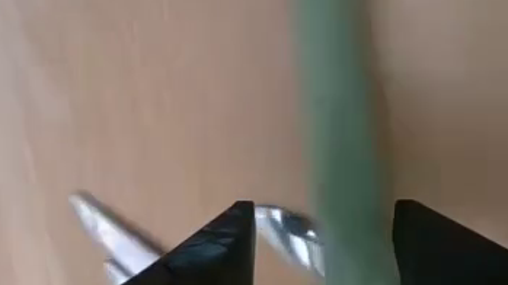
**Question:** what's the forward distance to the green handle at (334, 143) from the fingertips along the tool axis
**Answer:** 0.6 in

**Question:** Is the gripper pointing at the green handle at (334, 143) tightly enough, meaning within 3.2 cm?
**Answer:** yes

